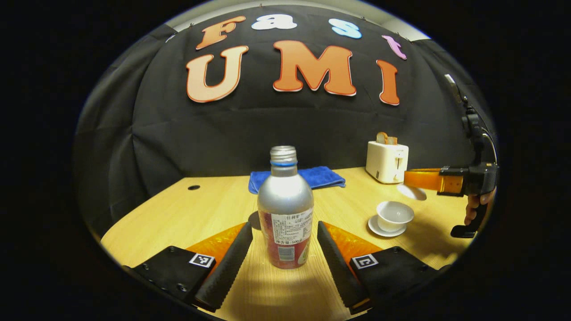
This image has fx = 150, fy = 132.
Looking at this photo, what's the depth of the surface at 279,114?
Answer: 0.513 metres
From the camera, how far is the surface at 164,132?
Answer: 0.465 metres
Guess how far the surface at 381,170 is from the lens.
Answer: 0.461 metres
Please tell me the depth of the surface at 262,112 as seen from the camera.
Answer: 0.501 metres
